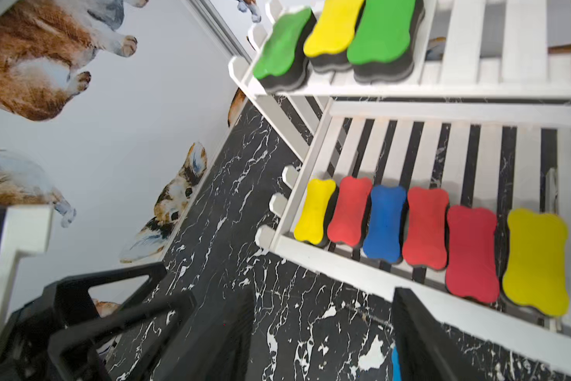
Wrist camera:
estimated depth of the yellow eraser at (534,286) ... 19 centimeters
estimated depth of the blue eraser at (382,247) ... 25 centimeters
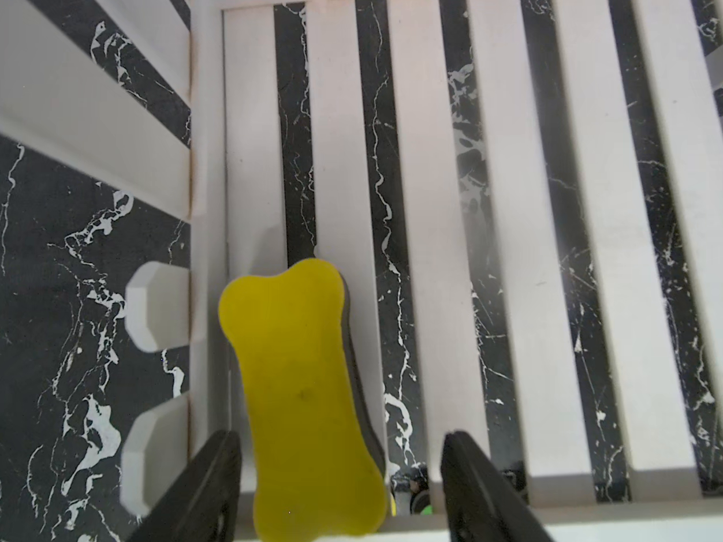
estimated depth of the yellow-topped bone-shaped eraser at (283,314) ... 11 centimeters
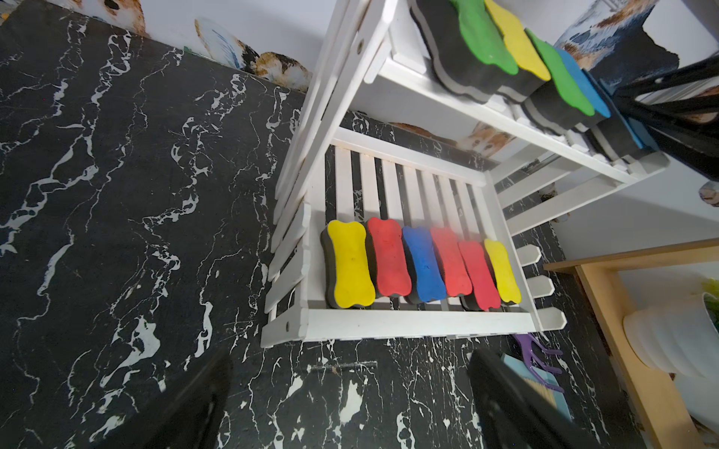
estimated depth of the yellow eraser at (507,289) ... 28 centimeters
